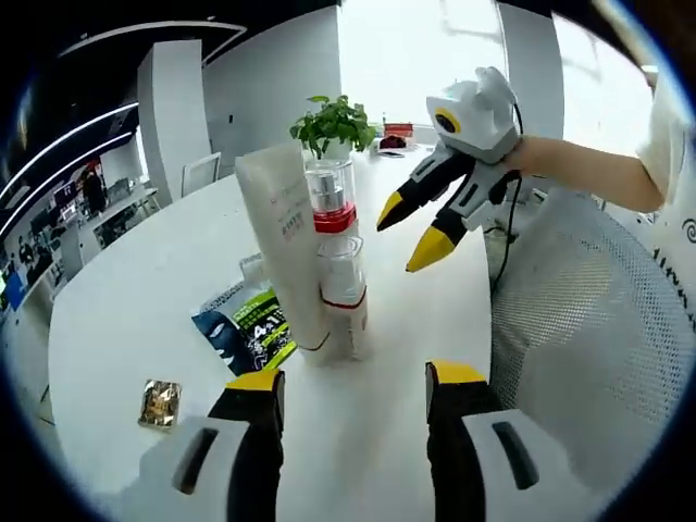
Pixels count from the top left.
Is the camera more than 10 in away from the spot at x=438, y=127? No.
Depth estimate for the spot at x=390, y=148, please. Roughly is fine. Somewhere near 136 cm.
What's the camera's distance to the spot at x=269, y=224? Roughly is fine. It's roughly 11 cm from the lens.
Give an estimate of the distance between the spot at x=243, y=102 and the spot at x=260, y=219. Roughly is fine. I get 337 cm.
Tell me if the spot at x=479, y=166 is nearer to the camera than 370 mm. Yes.
